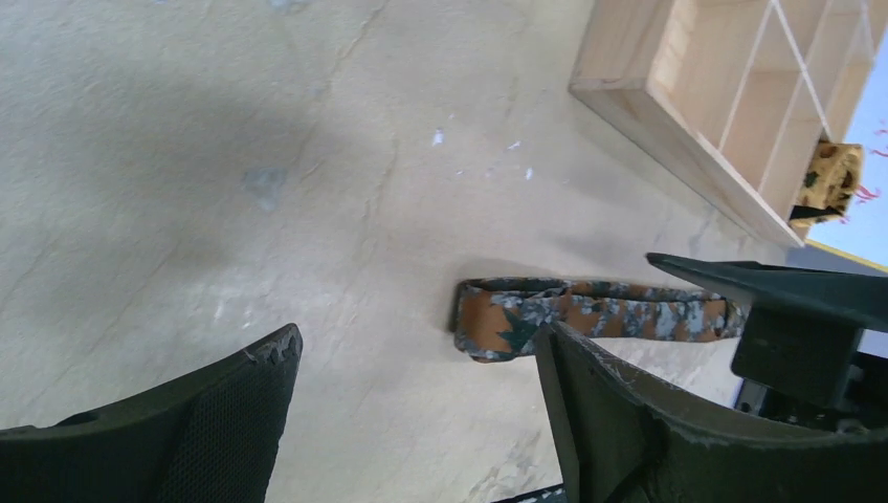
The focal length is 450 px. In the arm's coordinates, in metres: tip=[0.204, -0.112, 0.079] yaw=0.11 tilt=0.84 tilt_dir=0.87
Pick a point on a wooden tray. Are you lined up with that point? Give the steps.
Wooden tray: at (726, 79)
Spot straight below the gripper: (332, 275)
Error right in the picture ~ 0.276 m
Error up in the picture ~ 0.095 m
Picture right, in the arm's axes = (cos(yaw), sin(yaw)) = (cos(0.11), sin(0.11)) = (0.994, 0.110)
Picture up, in the arm's axes = (-sin(yaw), cos(yaw)) = (-0.110, 0.994)
Move = error right * picture right + error up * picture up = 0.276 * (0.994, 0.110) + 0.095 * (-0.110, 0.994) = (0.264, 0.125) m
New position = tip + move = (0.204, -0.112) + (0.264, 0.125) = (0.468, 0.013) m
Distance to move = sqrt(0.264**2 + 0.125**2) = 0.292 m
Lined up (within 0.02 m)? 0.292 >= 0.02, so no
